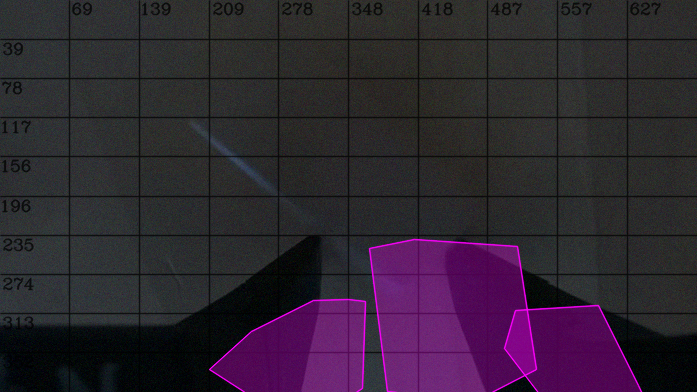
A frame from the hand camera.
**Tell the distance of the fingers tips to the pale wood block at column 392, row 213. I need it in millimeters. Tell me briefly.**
Something like 14 millimeters.

